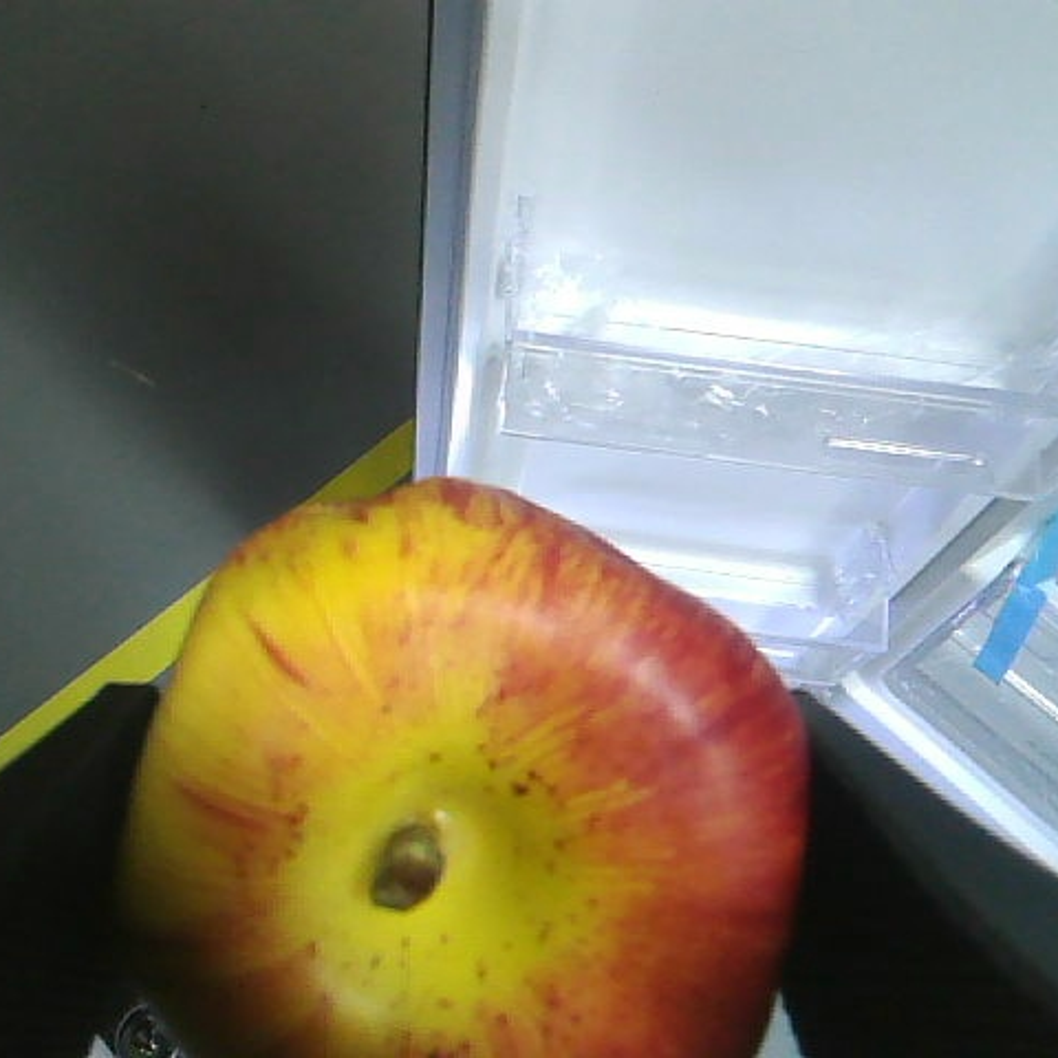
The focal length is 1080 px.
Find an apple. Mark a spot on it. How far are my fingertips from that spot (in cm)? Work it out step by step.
Where the fingertips would meet: at (468, 752), depth ≈ 12.0 cm
Apple: at (472, 783), depth ≈ 10.1 cm
Forward = object depth - fingertip depth = 10.1 - 12.0 = -1.9 cm
Right of the fingertips ≈ 0.0 cm
Down from the fingertips ≈ -0.2 cm
Straight-line distance = √(forward² + right² + down²) = √((-1.9)² + 0.0² + (-0.2)²) = 1.9 cm
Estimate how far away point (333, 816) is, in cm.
9.9
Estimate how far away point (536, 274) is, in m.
0.501
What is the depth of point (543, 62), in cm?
40.5
